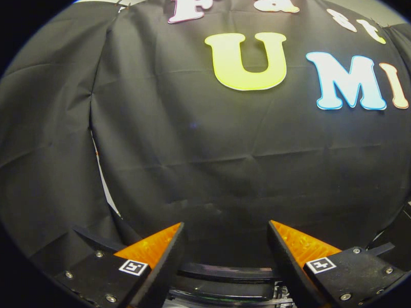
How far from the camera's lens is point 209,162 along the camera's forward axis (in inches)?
22.91

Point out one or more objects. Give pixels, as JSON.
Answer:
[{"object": "dark lid", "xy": [225, 274]}, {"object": "white-rimmed washing machine", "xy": [225, 295]}]

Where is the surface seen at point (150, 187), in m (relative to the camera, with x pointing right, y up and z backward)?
(-0.206, -0.138, -0.579)

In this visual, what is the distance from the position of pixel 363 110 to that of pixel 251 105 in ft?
1.612

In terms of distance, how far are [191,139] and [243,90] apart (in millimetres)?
272

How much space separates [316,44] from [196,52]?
51.0 centimetres

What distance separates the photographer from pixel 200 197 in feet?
1.979

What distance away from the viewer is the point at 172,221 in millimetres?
605

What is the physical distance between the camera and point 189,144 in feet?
1.890

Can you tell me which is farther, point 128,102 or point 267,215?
point 267,215

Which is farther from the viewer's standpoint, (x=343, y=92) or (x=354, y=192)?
(x=354, y=192)

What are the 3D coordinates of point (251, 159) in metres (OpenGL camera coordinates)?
(0.162, -0.020, -0.572)

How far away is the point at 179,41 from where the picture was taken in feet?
1.733

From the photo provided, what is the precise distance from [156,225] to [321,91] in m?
0.885

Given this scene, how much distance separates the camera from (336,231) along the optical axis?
1.802 feet

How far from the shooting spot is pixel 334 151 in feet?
1.662

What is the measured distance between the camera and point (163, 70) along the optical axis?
53.8 centimetres
